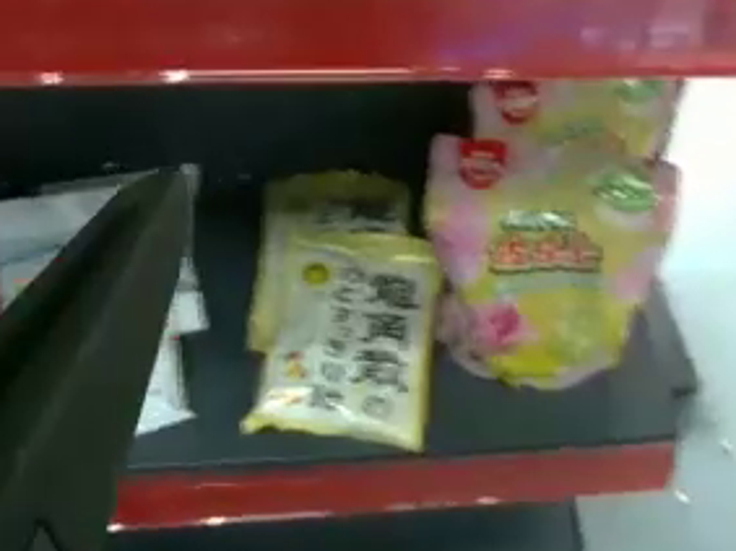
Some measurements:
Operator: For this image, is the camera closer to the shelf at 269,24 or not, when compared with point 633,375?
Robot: Yes.
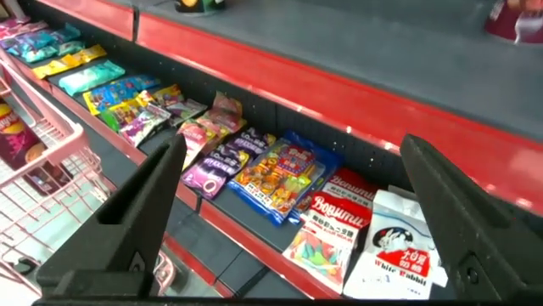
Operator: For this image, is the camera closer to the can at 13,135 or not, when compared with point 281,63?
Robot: No.
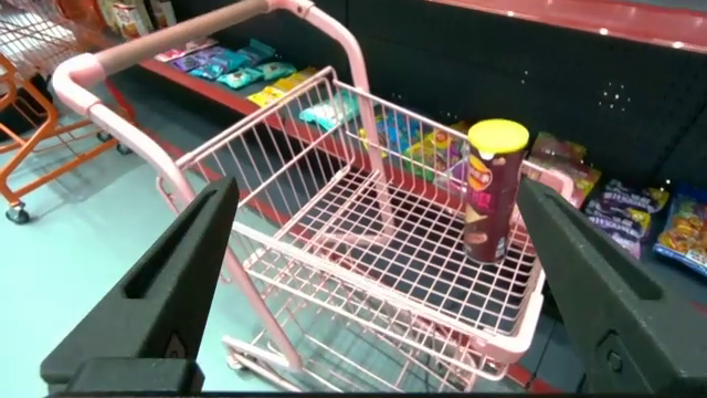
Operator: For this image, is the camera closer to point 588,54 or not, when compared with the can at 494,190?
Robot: No.
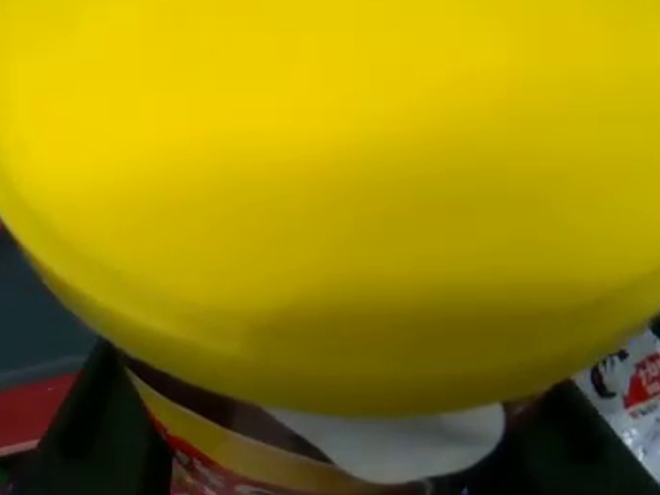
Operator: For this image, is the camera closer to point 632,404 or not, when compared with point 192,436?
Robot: No.
